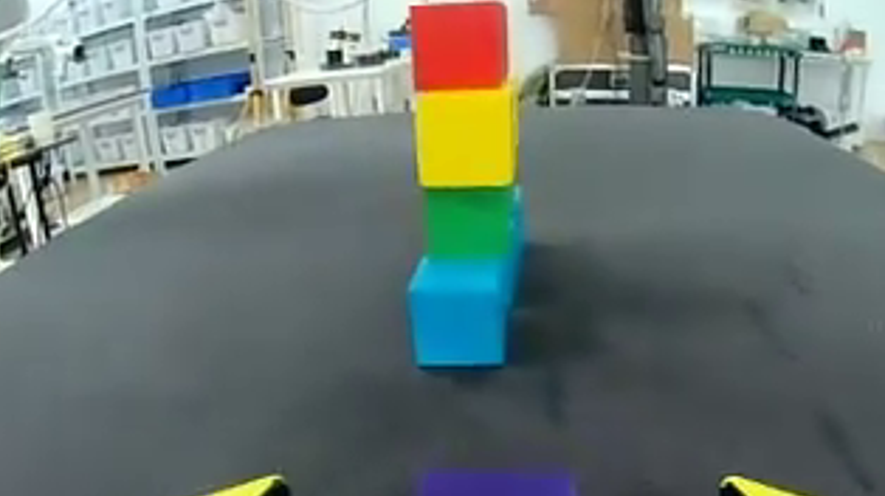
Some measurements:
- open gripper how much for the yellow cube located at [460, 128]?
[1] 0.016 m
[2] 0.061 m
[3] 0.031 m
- [3] 0.031 m
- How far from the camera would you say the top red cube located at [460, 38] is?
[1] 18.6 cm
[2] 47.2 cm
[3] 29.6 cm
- [1] 18.6 cm
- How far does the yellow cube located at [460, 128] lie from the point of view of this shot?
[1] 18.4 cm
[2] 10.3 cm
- [1] 18.4 cm
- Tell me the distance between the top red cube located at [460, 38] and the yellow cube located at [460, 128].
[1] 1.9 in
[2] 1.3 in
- [2] 1.3 in
